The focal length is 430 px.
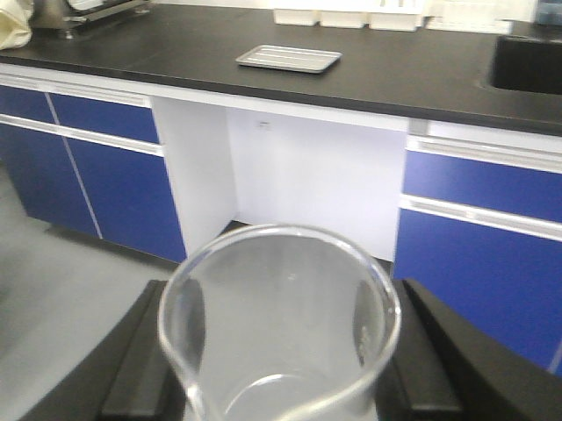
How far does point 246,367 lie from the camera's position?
0.395 feet

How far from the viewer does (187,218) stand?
141.2 cm

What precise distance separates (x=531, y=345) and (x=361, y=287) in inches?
45.14

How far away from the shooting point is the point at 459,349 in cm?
7.9

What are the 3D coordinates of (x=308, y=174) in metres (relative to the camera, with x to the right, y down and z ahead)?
(0.093, -0.077, 1.485)

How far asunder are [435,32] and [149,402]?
53.64 inches

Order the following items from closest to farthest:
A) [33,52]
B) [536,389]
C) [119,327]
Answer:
[536,389], [119,327], [33,52]

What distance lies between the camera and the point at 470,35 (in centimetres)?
120.9

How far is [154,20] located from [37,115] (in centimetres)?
52.3

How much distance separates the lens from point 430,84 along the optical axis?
92.6cm

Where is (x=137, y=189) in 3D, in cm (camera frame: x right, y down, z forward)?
(-45.7, -2.1, 137.9)

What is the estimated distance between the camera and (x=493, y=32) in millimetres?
1212

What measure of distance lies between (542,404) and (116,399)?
0.066m

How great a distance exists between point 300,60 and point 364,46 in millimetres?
207

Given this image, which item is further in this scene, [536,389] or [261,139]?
[261,139]

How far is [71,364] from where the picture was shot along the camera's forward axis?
128.7cm

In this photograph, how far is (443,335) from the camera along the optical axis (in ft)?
0.281

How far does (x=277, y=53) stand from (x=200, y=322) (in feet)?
3.687

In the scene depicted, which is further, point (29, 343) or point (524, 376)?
point (29, 343)

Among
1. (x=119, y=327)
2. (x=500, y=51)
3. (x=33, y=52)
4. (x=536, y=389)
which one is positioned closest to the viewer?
(x=536, y=389)

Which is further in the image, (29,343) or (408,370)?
(29,343)

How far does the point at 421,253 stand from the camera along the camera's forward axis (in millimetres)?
1033

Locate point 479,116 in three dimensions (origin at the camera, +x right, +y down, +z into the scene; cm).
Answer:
(36.1, -14.8, 80.0)
